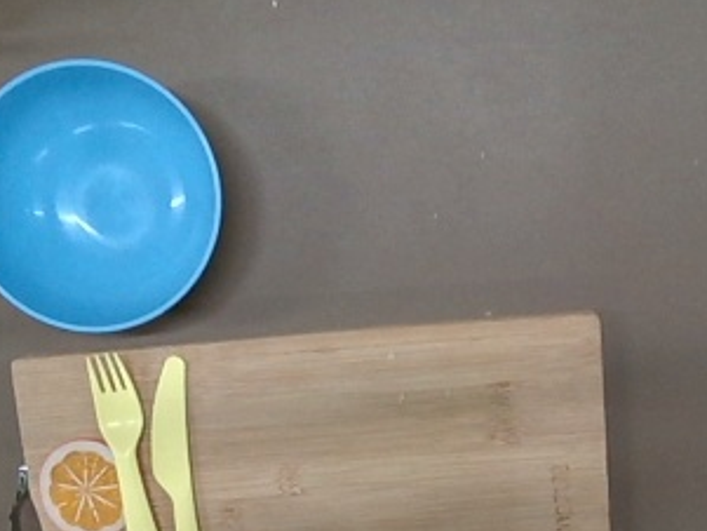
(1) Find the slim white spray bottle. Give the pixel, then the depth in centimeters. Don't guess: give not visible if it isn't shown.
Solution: not visible
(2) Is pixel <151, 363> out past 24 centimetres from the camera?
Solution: Yes.
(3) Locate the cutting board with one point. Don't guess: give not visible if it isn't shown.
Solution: <332, 527>
